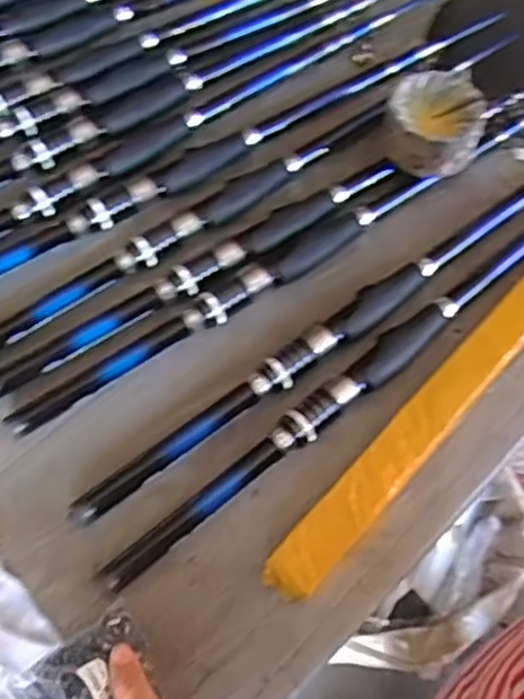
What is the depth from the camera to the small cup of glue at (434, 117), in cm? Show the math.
Edges: (437, 70), (438, 179)
Real span across the view: about 9.9 cm
Span in the image = sqrt((438 - 437)^2 + (179 - 70)^2) = 109 px
Focal length: about 750 px
Depth = focal length * real span / span in the image = 750 * 9.9 / 109 = 68.1 cm
